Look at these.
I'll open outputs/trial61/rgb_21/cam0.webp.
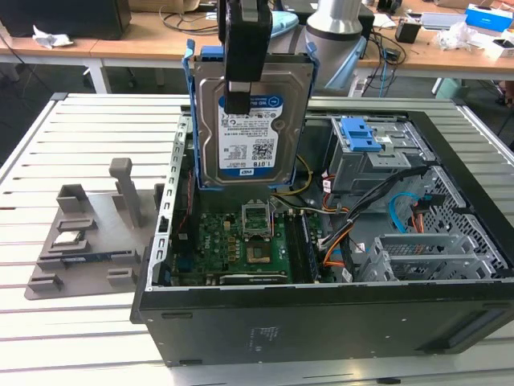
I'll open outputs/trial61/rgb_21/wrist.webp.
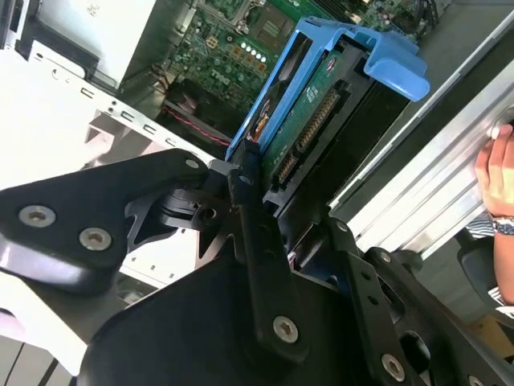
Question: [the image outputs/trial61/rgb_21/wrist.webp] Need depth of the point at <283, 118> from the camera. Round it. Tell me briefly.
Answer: Looks like 15 centimeters.

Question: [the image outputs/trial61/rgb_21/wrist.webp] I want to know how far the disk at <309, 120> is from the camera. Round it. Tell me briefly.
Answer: I'd say 12 centimeters.

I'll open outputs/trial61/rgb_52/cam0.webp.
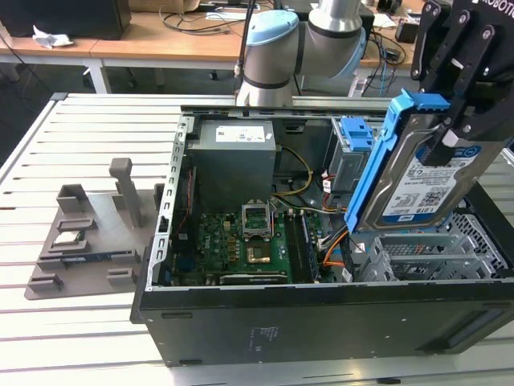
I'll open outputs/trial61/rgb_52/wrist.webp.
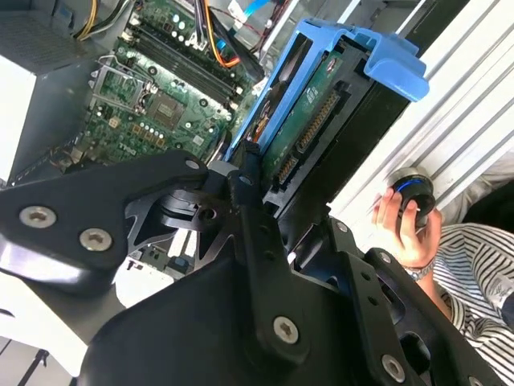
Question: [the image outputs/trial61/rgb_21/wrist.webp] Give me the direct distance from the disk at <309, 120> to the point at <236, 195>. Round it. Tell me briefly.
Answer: Estimated: 4 centimeters.

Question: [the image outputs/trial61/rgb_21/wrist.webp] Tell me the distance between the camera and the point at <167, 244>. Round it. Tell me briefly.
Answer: Maybe 59 centimeters.

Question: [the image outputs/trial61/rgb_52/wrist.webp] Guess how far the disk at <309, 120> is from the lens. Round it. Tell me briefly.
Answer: That's 12 centimeters.

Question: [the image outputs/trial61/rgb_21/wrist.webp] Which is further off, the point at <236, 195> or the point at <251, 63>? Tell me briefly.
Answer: Farther: the point at <251, 63>

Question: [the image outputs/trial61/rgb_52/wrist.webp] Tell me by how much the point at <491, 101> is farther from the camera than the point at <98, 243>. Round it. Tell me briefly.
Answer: 36 centimeters farther.

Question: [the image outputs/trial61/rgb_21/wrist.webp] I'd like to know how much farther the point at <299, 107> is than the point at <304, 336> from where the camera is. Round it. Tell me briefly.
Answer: The point at <299, 107> sits 7 centimeters further back.

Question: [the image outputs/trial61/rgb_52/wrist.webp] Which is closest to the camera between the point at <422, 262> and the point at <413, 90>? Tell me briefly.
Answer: The point at <413, 90>, by the look of it.

